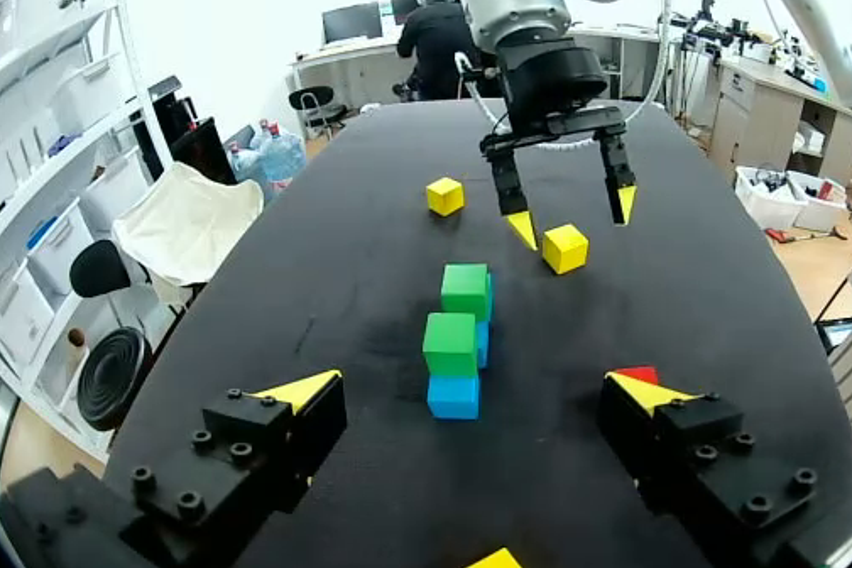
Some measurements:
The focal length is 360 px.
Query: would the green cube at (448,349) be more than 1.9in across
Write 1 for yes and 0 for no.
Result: 0
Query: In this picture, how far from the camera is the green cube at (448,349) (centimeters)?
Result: Depth: 20.6cm.
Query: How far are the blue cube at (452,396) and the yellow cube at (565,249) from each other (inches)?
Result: Estimated: 6.5in.
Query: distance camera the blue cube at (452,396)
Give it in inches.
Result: Approximately 8.3in.
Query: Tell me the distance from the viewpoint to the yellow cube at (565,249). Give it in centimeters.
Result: It's 30.7cm away.
